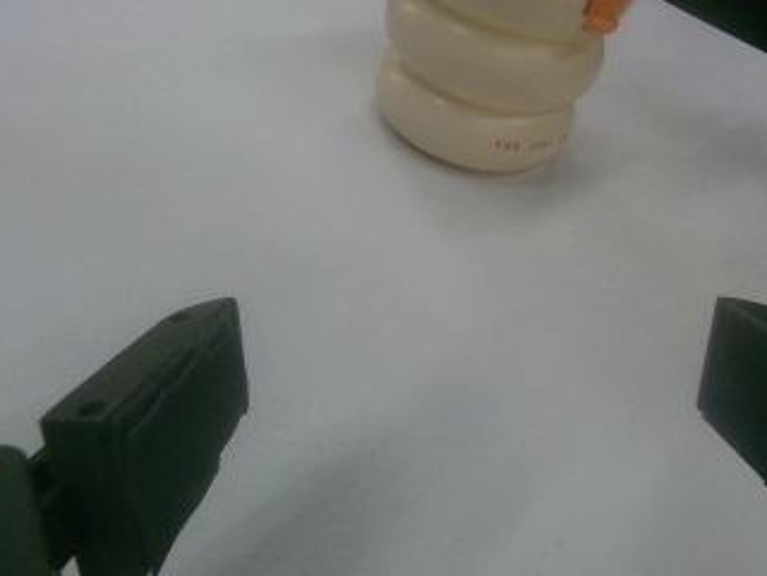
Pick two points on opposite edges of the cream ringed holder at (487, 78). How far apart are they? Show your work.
Actual size ≈ 9.5 cm
Edge pixels: (377, 86), (588, 86)
Apparent size = 588 − 377 = 211 px
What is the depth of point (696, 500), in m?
0.16
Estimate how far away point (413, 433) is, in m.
0.15
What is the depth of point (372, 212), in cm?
21.5
